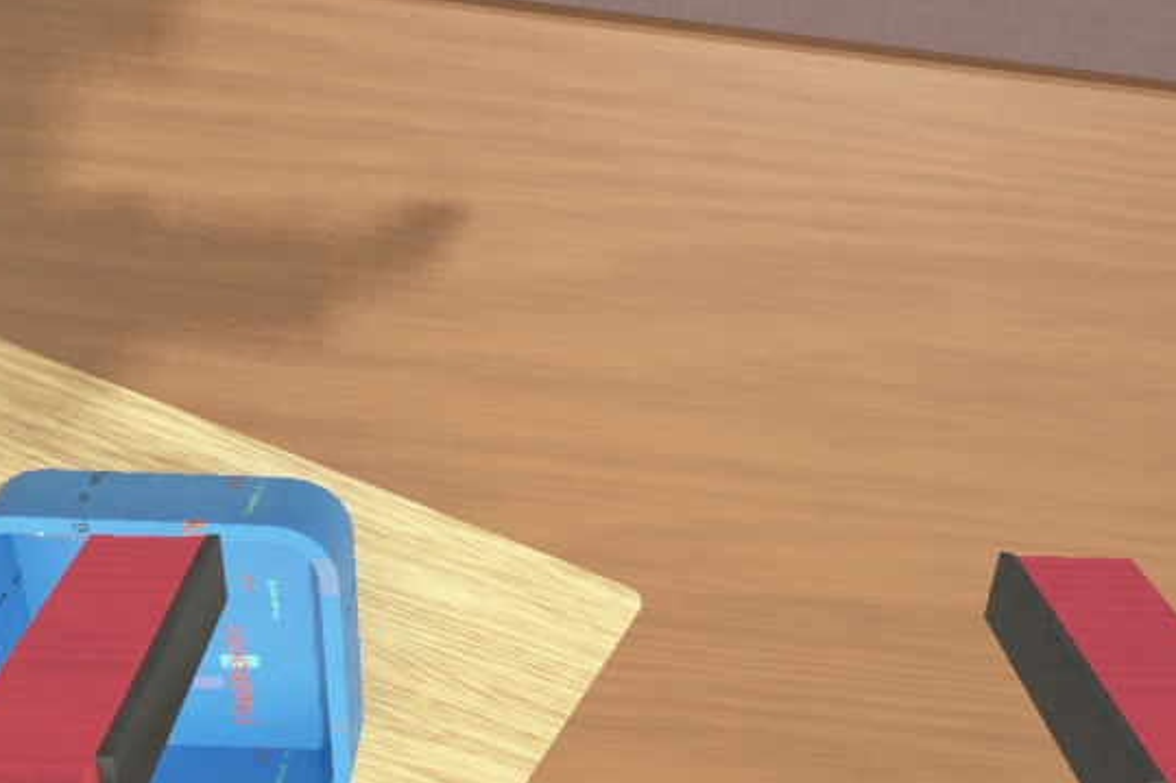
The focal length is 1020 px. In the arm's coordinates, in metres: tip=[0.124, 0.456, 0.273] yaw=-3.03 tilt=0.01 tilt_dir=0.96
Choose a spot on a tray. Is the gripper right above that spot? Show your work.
Tray: at (256, 648)
Where the gripper would land: (572, 77)
Offset right in the image ≈ -0.130 m
Offset up in the image ≈ -0.256 m
Image right, in the arm's axes = (cos(yaw), sin(yaw)) = (cos(-3.03), sin(-3.03)) = (-0.994, -0.111)
Image up, in the arm's axes = (-sin(yaw), cos(yaw)) = (0.111, -0.994)
Move = offset right · image right + offset up · image up = -0.130 · (-0.994, -0.111) + (-0.256) · (0.111, -0.994) = (0.101, 0.269) m
Target = tip + move = (0.124, 0.456) + (0.101, 0.269) = (0.225, 0.725) m
Length of the move = √(0.101² + 0.269²) = 0.287 m
Lined up (within 0.02 m)? 0.287 ≥ 0.02, so no
